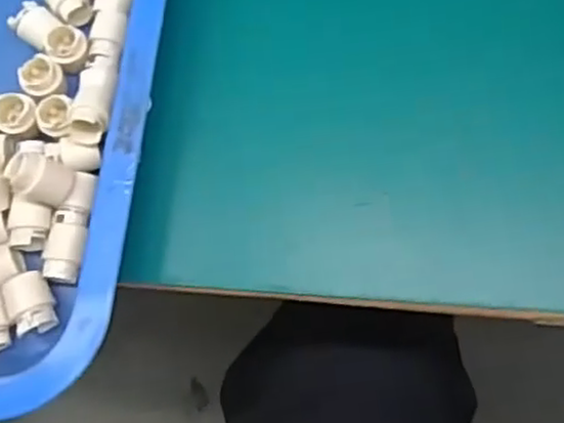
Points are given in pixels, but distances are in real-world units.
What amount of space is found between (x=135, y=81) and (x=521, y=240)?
25.0 cm

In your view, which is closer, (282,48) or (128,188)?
(128,188)

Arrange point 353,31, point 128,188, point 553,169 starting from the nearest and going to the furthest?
1. point 128,188
2. point 553,169
3. point 353,31

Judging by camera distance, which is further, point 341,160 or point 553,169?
point 341,160

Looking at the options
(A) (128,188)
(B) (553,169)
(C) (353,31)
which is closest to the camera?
(A) (128,188)

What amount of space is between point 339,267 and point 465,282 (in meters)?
0.086

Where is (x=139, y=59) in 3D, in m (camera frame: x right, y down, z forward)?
(-0.073, -0.079, 0.352)

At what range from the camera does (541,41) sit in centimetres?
40.1

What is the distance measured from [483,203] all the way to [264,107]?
16.5cm

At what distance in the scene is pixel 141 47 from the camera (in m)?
0.353

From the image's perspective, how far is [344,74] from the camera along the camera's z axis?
0.470 meters

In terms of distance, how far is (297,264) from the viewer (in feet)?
1.579

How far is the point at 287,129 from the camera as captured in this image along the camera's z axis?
48.3 cm

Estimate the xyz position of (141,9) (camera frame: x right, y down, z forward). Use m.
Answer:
(-0.074, -0.108, 0.358)

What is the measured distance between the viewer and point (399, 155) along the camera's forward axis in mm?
465

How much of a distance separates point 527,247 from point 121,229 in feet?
0.796

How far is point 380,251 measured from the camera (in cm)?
46.9

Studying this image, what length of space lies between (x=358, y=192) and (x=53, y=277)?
209mm

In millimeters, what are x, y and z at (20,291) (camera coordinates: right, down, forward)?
(-124, 36, 348)

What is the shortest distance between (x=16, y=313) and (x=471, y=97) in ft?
0.957

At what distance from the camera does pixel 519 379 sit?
3.374 ft

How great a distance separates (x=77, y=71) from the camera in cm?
37.7

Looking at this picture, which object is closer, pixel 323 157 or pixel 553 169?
pixel 553 169
